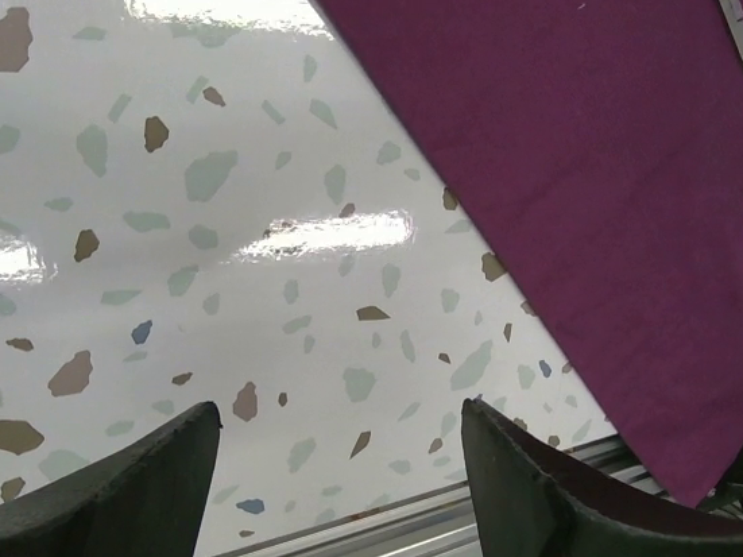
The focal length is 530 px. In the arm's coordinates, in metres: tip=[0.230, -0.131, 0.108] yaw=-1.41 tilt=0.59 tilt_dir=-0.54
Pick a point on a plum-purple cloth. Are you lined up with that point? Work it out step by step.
Plum-purple cloth: pixel (596, 126)
Where the gripper would land: (260, 294)
Offset right in the image ≈ 0.179 m
Offset up in the image ≈ 0.068 m
Image right, in the arm's axes = (cos(yaw), sin(yaw)) = (cos(-1.41), sin(-1.41)) = (0.160, -0.987)
Image up, in the arm's axes = (-sin(yaw), cos(yaw)) = (0.987, 0.160)
Move = offset right * image right + offset up * image up = 0.179 * (0.160, -0.987) + 0.068 * (0.987, 0.160) = (0.096, -0.166) m
New position = tip + move = (0.230, -0.131) + (0.096, -0.166) = (0.326, -0.297) m
Length of the move = sqrt(0.096^2 + (-0.166)^2) = 0.192 m
Lined up (within 0.02 m)? 0.192 >= 0.02, so no
